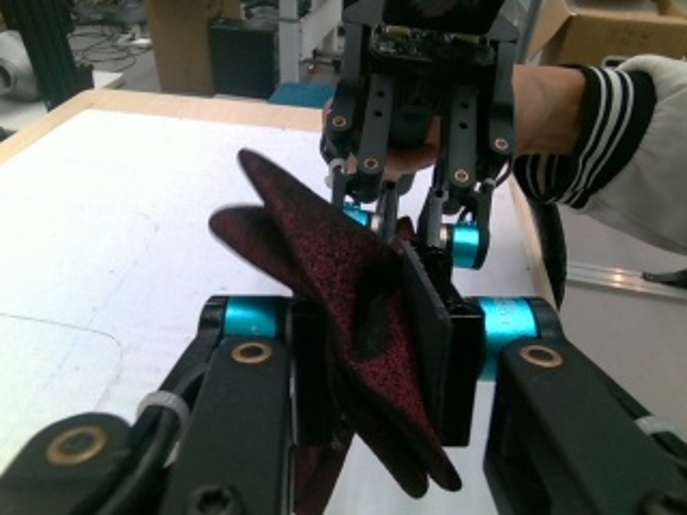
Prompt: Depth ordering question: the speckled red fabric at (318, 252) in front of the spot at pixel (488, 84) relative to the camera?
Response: yes

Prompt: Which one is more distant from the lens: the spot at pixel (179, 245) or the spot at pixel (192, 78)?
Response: the spot at pixel (192, 78)

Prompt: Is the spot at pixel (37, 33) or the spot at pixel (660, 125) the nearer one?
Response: the spot at pixel (660, 125)

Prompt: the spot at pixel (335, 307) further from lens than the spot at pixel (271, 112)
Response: no

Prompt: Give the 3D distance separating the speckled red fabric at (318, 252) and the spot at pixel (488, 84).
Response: ~14 centimetres

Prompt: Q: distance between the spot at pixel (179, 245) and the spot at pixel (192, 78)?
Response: ~221 centimetres

